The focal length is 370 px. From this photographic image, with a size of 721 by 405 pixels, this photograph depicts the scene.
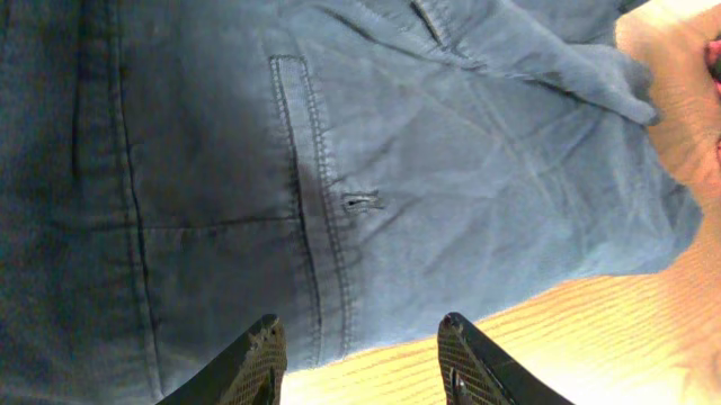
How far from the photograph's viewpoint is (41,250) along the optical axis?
0.099m

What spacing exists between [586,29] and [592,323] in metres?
0.254

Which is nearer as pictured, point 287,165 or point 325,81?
point 287,165

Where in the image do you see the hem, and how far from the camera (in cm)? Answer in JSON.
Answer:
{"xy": [327, 280], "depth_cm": 13.4}

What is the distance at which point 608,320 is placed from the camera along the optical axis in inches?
11.77

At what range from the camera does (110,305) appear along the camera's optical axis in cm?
10.4

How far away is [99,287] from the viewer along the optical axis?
104 mm

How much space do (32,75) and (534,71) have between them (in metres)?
0.259

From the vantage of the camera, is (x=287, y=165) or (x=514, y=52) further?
(x=514, y=52)

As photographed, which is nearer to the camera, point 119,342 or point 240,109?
point 119,342

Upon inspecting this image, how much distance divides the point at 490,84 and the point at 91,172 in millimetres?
217

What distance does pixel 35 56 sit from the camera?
10.7cm

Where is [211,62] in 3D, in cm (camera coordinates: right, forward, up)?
(-5.8, 13.8, 5.3)

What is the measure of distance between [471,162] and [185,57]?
0.141 meters

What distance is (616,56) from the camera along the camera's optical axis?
1.066 feet

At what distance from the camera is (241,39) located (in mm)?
146

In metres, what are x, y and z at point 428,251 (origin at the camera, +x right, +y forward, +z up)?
(0.028, 0.160, -0.021)

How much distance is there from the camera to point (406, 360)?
0.628ft
